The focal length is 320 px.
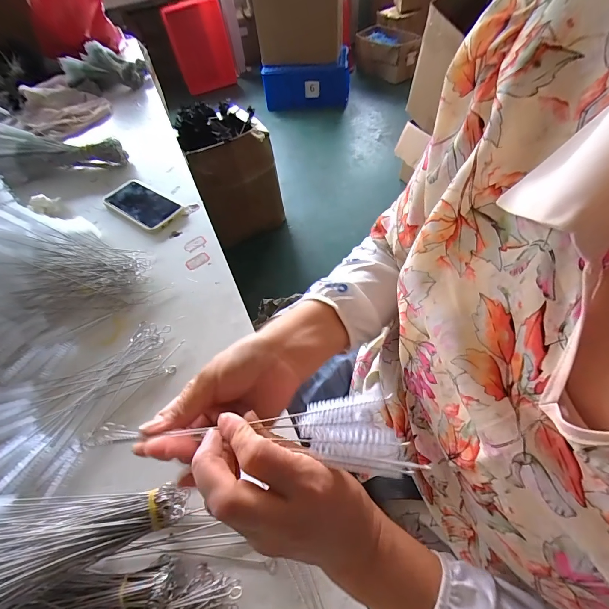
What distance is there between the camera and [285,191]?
183.4cm

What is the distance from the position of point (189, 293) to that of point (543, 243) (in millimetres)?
420

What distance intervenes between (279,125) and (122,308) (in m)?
2.208

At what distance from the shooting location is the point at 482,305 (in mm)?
200

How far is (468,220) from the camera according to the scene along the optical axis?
0.200 metres

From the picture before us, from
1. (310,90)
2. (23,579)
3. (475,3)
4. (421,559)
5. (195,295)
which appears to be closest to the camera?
(421,559)

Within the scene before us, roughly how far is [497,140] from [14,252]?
554 mm

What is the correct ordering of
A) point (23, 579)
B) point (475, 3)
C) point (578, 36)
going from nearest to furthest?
point (578, 36), point (23, 579), point (475, 3)

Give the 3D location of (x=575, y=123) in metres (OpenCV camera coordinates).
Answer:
(0.135, -0.090, 0.159)

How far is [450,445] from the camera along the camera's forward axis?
0.228 metres

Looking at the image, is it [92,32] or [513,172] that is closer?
[513,172]

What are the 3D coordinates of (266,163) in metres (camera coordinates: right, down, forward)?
(-0.155, -0.578, 1.303)

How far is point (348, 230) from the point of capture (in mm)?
1749

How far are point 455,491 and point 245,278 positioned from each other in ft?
4.681

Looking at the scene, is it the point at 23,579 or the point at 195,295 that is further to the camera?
the point at 195,295

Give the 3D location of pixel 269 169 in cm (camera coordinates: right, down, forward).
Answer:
(-14.7, -56.2, 132.8)

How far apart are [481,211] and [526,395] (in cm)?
11.1

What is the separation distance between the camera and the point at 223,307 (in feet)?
1.474

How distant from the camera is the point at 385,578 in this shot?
0.200 metres

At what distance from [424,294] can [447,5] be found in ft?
4.267

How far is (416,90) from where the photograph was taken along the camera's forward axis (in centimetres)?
131.7

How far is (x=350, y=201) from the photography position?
1.782 m
